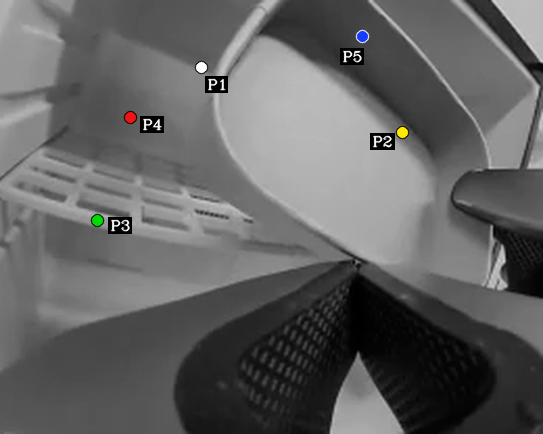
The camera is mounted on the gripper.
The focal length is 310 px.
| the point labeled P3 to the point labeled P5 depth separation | 1.6 inches. |
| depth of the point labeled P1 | 11.9 inches. |
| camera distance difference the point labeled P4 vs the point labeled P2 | 5.5 inches. |
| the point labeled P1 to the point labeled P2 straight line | 9.0 inches. |
